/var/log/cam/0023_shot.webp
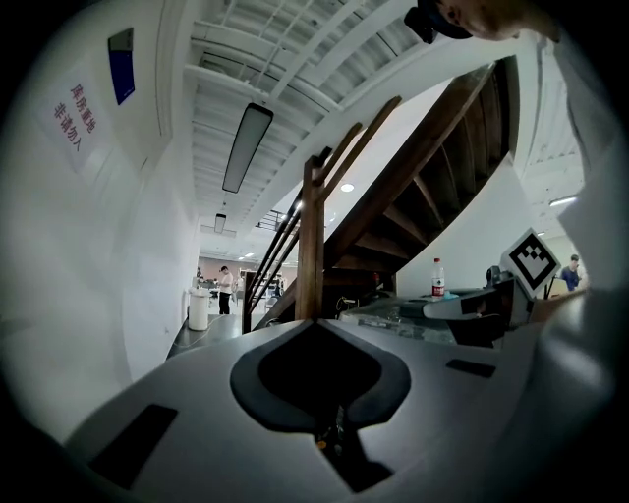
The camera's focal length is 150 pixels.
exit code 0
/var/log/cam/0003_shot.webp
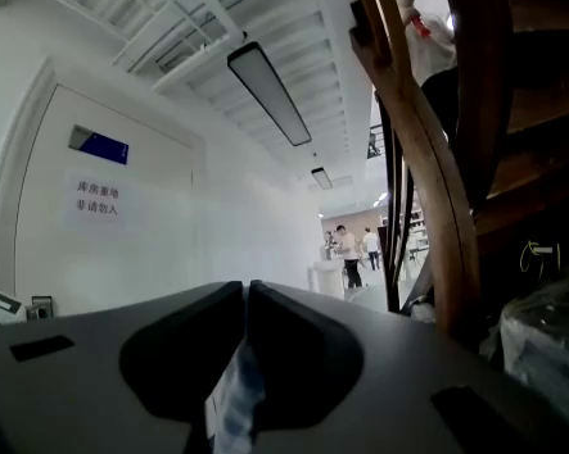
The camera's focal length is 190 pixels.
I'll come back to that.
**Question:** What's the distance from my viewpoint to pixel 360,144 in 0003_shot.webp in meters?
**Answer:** 2.49 metres.

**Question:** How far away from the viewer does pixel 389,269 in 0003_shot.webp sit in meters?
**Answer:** 2.43 metres.

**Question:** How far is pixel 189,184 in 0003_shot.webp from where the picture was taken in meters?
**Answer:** 1.09 metres.

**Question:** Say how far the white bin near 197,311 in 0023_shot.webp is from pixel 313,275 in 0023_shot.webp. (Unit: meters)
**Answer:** 2.80 metres.

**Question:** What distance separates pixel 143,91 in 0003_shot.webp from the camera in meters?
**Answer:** 0.76 metres.

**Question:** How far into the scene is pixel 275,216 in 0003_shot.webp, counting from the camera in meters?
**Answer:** 2.40 metres.

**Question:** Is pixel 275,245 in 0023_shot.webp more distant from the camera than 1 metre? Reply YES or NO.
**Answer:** YES.

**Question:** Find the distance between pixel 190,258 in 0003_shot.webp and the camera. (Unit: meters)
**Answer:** 1.05 metres.

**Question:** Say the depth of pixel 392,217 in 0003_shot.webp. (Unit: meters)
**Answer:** 1.76 metres.

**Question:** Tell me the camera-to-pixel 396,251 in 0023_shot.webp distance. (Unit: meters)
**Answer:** 1.40 metres.

